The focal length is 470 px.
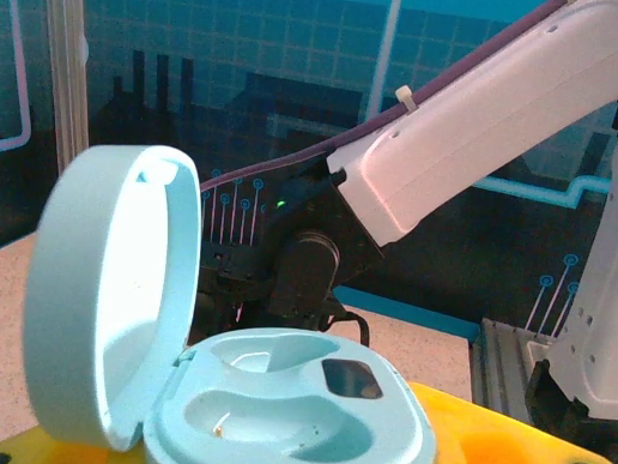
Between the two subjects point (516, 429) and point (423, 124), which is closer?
point (516, 429)

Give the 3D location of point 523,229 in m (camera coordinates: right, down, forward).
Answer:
(0.295, -0.003, 0.658)

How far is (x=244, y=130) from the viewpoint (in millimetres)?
717

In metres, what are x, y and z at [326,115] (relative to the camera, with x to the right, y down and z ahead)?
(0.024, -0.167, 0.676)

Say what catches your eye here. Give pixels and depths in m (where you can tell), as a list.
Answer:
- lid [103,300]
- case [294,433]: 0.064 m

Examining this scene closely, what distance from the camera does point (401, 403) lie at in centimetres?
6.7

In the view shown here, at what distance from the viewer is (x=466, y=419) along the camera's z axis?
0.07 meters

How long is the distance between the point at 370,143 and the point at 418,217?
0.05m

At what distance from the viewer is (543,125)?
0.26 metres

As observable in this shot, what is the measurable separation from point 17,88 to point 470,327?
2.544ft

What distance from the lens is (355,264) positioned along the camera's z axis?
279 mm

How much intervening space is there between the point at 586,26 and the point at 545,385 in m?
0.28

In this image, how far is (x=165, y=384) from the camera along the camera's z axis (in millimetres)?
71

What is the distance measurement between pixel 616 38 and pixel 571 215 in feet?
1.47

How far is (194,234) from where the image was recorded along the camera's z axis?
9.4 centimetres

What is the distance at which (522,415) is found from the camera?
541 mm

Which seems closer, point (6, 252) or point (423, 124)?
point (423, 124)

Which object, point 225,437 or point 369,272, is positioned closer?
point 225,437
